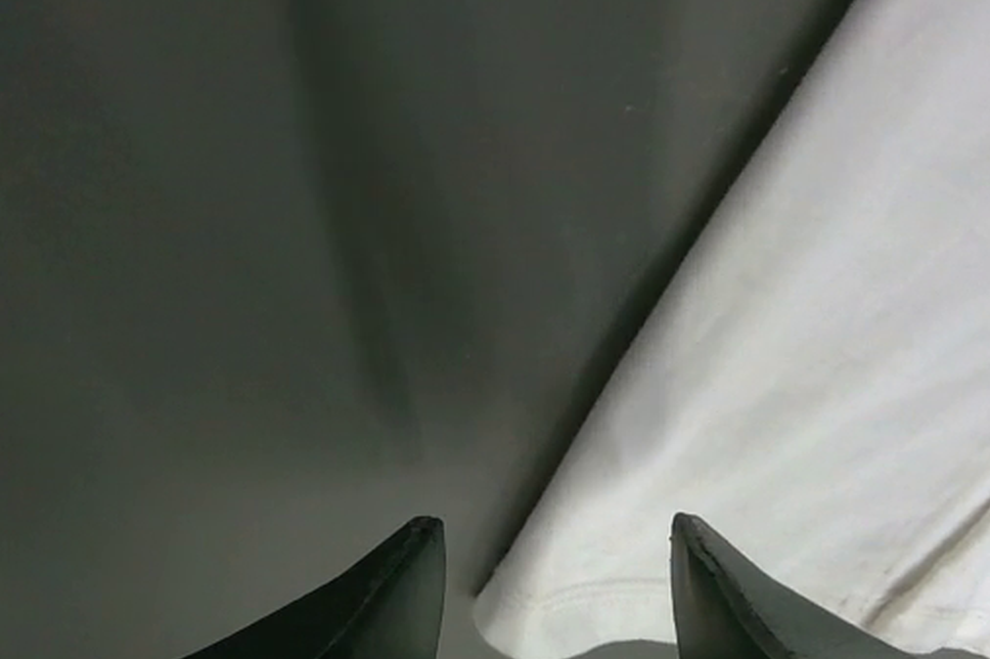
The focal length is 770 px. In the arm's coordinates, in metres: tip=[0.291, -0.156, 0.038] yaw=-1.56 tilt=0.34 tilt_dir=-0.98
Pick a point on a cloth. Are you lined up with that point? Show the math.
Cloth: at (895, 376)
Going straight down, the gripper lands at: (523, 457)
Error right in the picture ≈ 0.090 m
Error up in the picture ≈ 0.005 m
Picture right, in the arm's axes = (cos(yaw), sin(yaw)) = (cos(-1.56), sin(-1.56)) = (0.011, -1.000)
Picture up, in the arm's axes = (-sin(yaw), cos(yaw)) = (1.000, 0.011)
Move = error right * picture right + error up * picture up = 0.090 * (0.011, -1.000) + 0.005 * (1.000, 0.011) = (0.006, -0.090) m
Target = tip + move = (0.291, -0.156) + (0.006, -0.090) = (0.297, -0.246) m
Distance to move = sqrt(0.006^2 + (-0.090)^2) = 0.090 m
Lined up (within 0.02 m)? 0.090 >= 0.02, so no
